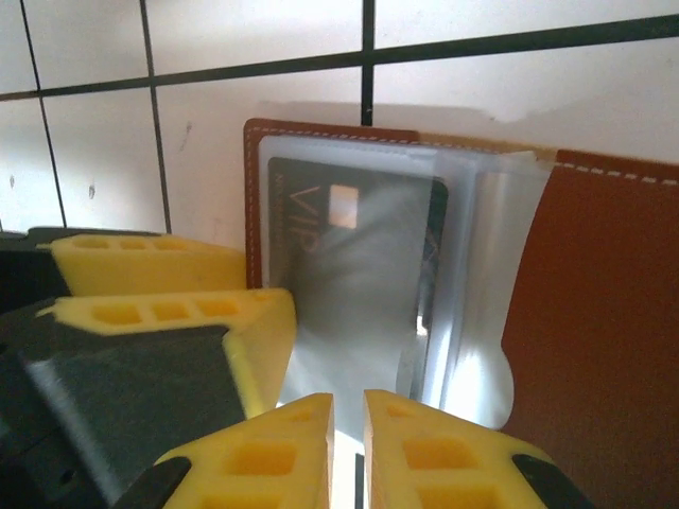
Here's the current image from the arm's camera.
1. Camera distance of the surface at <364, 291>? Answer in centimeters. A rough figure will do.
12 centimeters
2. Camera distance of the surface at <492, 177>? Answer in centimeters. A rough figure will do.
10 centimeters
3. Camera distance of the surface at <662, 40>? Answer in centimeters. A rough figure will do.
8 centimeters
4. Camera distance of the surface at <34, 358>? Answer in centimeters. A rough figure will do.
7 centimeters
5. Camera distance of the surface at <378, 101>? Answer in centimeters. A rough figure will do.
12 centimeters
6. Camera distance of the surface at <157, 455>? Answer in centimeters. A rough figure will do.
9 centimeters
